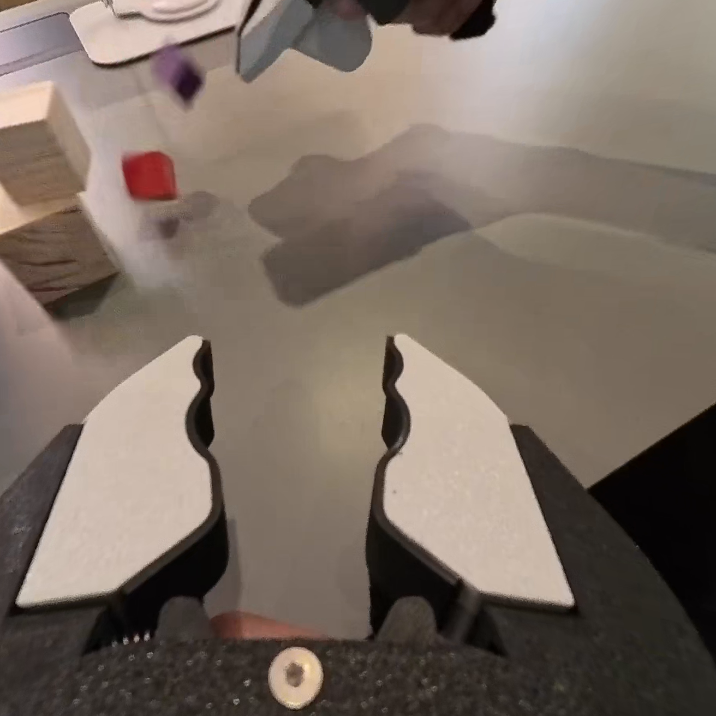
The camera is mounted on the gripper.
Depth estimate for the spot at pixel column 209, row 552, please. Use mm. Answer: 68
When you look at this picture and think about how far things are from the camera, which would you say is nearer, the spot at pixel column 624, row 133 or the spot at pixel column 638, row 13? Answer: spot at pixel column 624, row 133
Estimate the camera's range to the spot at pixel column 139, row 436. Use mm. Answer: 82
